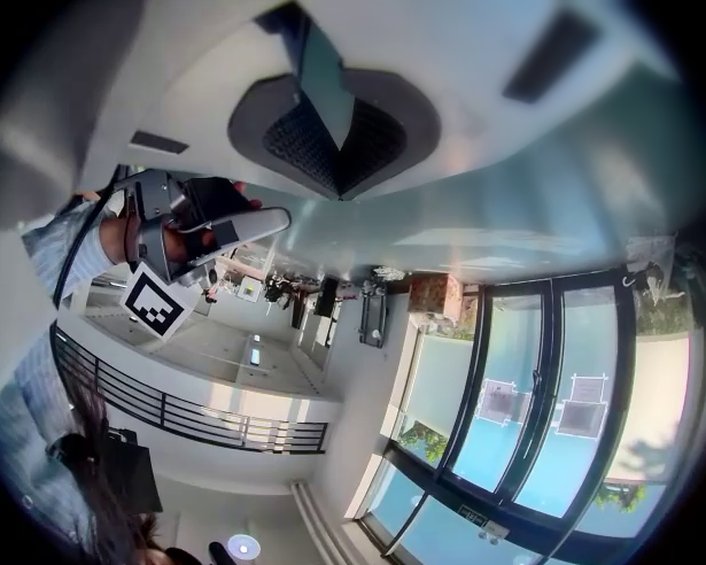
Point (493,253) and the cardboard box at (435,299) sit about 88 cm from each other.
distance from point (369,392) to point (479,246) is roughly 264 cm
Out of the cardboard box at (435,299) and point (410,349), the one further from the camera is point (410,349).
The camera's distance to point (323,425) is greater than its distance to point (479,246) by 161 cm.
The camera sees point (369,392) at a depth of 261 cm.
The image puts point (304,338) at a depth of 614 cm.
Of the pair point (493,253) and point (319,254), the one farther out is point (319,254).
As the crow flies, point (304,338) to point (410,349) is 464 cm.
